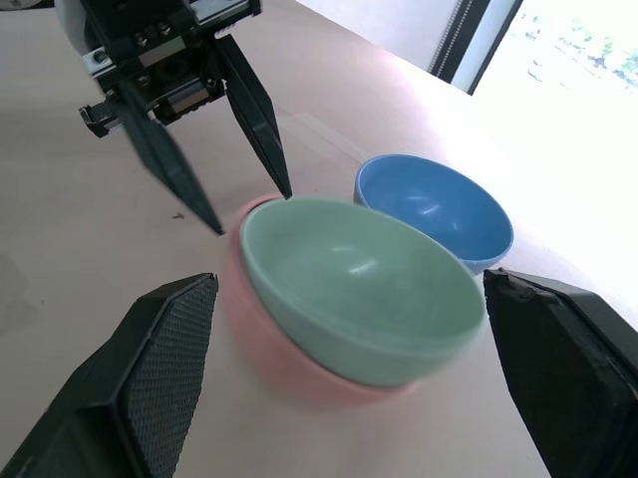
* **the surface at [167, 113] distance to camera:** 0.193 m
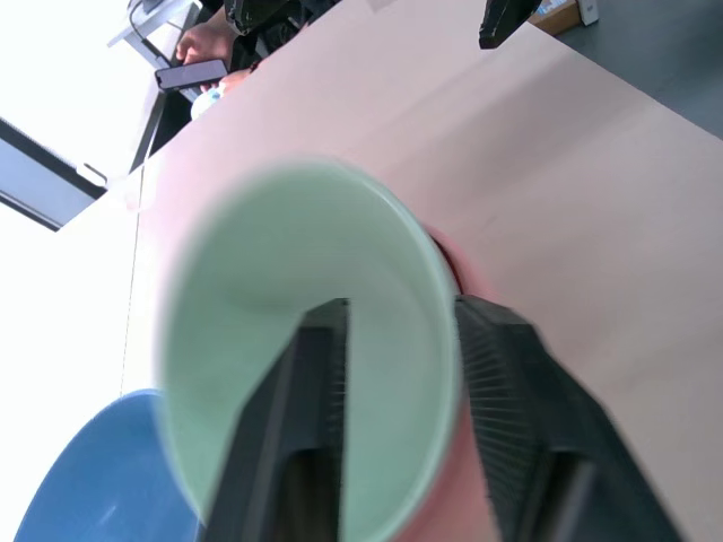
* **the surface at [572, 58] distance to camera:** 0.247 m
